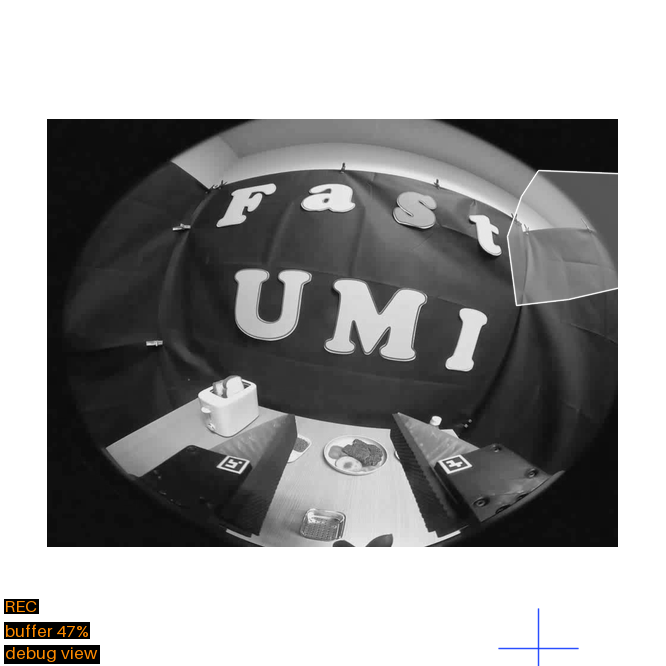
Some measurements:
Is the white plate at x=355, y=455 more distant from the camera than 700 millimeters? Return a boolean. false
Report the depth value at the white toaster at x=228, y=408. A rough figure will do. approximately 504 millimeters
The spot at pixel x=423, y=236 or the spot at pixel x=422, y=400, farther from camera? the spot at pixel x=422, y=400
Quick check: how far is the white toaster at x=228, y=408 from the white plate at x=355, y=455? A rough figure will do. approximately 422 millimeters
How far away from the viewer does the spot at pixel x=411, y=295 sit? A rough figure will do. approximately 648 millimeters
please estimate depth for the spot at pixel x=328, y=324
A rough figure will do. approximately 698 millimeters
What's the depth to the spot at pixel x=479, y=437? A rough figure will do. approximately 651 millimeters
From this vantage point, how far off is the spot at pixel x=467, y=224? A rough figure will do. approximately 571 millimeters
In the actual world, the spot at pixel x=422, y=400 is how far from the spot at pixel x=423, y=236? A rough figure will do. approximately 766 millimeters
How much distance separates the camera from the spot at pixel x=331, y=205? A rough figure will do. approximately 620 millimeters
